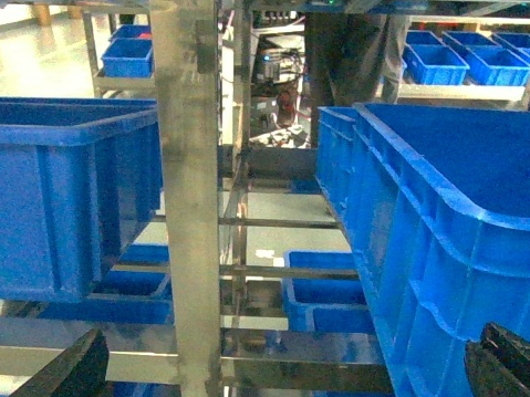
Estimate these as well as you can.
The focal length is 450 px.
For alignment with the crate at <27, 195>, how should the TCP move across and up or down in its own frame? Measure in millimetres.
left 219 mm, down 108 mm
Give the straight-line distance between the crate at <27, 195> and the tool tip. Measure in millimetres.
about 387 mm
